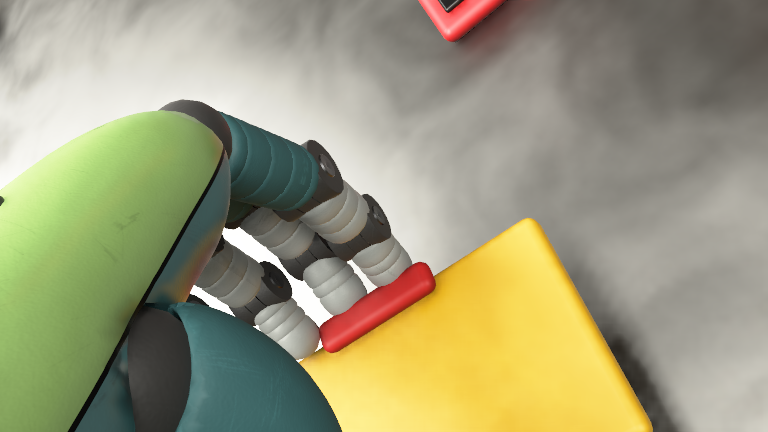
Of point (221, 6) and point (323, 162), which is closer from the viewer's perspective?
point (323, 162)

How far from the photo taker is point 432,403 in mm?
191

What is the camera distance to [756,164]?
7.86 inches

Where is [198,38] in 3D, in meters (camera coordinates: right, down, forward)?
(-0.099, -0.095, 0.387)

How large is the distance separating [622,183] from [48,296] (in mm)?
175

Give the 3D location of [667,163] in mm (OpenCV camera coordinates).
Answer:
(84, -16, 214)

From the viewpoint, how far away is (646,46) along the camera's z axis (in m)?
0.233

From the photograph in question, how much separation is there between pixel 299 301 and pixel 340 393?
0.072m

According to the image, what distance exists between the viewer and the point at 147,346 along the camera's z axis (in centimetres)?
9.4

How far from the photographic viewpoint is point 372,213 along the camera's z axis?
199mm

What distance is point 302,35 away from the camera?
1.104ft

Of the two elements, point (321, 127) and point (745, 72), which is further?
point (321, 127)

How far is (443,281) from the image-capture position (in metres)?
0.202

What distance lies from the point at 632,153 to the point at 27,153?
0.373m

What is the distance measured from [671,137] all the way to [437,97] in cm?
9.0

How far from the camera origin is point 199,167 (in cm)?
12.2

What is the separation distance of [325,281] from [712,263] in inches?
4.21

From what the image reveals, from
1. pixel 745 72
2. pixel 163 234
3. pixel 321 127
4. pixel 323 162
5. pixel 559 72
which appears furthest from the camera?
pixel 321 127

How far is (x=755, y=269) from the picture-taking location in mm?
190

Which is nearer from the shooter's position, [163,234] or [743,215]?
[163,234]

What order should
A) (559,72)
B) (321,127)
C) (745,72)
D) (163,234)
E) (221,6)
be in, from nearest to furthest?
1. (163,234)
2. (745,72)
3. (559,72)
4. (321,127)
5. (221,6)

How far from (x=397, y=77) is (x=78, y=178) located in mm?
198

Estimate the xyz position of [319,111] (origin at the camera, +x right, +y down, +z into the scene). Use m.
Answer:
(-0.028, -0.045, 0.310)
